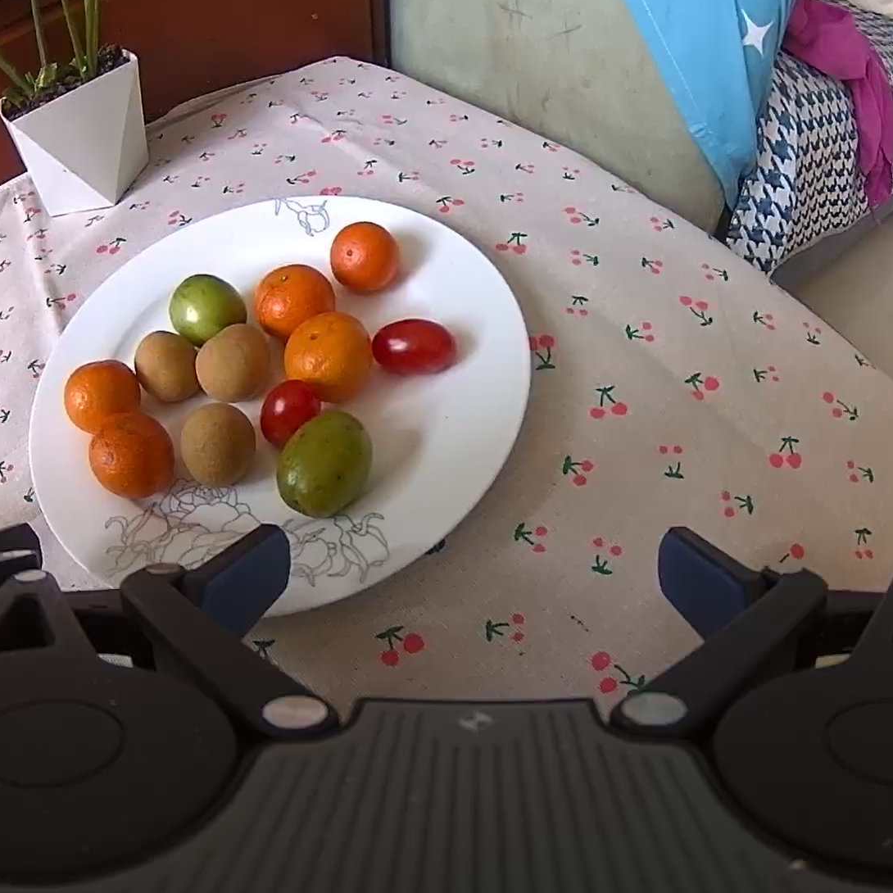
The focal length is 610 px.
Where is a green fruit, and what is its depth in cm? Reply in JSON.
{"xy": [324, 465], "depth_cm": 17.9}
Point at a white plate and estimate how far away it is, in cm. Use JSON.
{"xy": [442, 432], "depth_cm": 20.9}
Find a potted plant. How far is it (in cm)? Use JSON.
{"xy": [74, 117], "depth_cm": 27.0}
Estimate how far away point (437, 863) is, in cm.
3.7
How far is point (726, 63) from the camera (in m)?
0.278
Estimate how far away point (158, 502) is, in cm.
19.4
